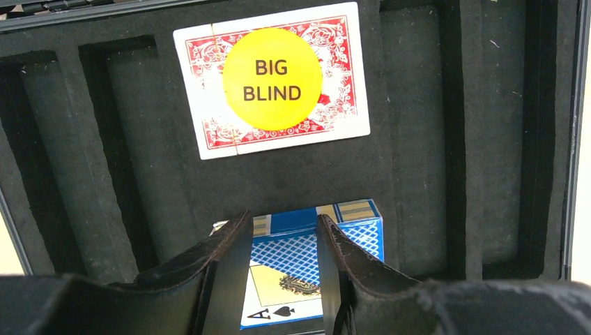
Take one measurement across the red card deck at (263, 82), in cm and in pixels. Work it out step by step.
Real size ≈ 9.0 cm
Edges: (187, 94), (363, 67)
Size in the image = √((363 − 187)² + (94 − 67)²) = 178 px
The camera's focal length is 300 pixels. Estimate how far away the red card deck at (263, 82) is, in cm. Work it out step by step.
Distance = focal length × real size / size in the image = 300 × 9.0 / 178 = 15.2 cm
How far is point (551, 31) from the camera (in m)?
0.161
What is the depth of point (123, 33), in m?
0.151
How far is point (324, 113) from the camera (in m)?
0.155
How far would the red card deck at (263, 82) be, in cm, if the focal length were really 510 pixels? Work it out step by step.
Distance = focal length × real size / size in the image = 510 × 9.0 / 178 = 25.8 cm
